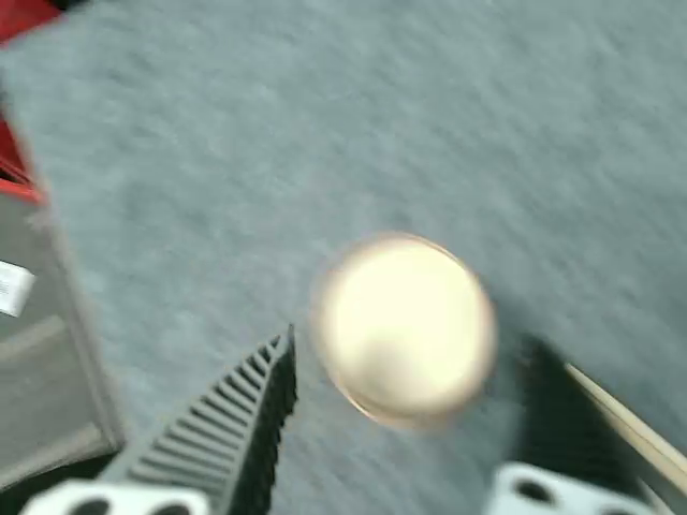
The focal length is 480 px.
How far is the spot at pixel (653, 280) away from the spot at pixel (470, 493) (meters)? Looks like 0.125m.
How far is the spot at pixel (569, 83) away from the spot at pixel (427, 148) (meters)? Looks like 0.077m.
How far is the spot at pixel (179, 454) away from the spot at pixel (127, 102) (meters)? Looks like 0.235m.
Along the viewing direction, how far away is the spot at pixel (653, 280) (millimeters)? Estimated at 218mm.
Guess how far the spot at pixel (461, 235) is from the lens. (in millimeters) About 232mm.
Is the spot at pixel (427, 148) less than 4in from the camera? no
